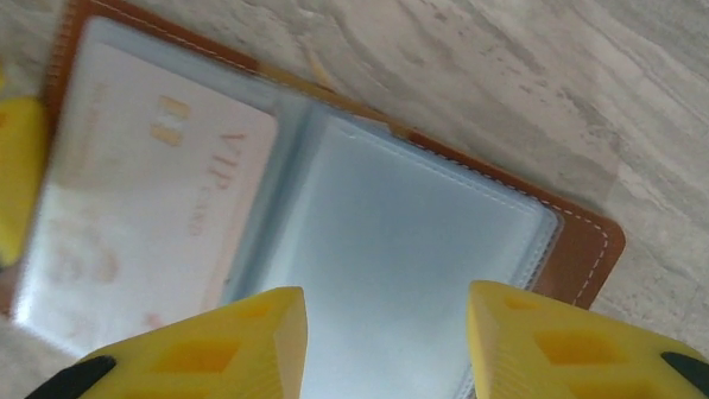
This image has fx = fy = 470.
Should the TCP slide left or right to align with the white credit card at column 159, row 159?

Left

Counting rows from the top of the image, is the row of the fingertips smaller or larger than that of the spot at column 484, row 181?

Larger

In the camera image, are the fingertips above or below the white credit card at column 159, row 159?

Below

